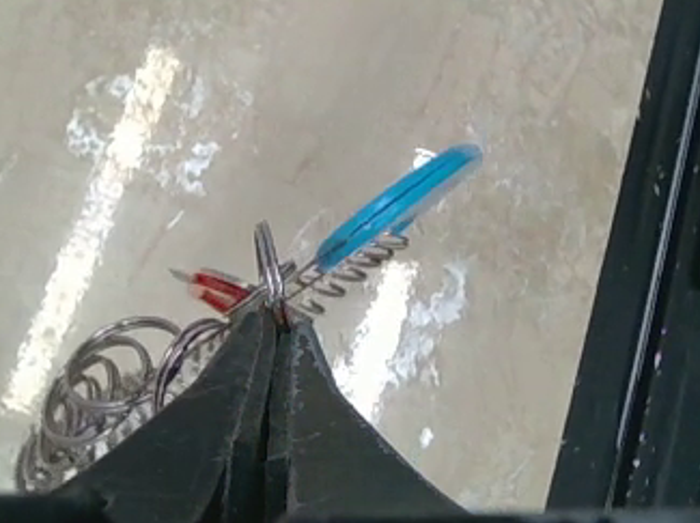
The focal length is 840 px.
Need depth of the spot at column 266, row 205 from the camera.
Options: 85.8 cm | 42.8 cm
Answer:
42.8 cm
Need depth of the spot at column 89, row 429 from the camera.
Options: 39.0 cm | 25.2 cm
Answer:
39.0 cm
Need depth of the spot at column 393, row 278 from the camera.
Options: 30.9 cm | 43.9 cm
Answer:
43.9 cm
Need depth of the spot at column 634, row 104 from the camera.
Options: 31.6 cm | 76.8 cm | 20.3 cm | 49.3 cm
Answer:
49.3 cm
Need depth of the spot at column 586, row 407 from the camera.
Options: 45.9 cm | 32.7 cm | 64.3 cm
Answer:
45.9 cm
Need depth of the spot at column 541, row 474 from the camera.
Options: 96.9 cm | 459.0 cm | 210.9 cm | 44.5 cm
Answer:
44.5 cm
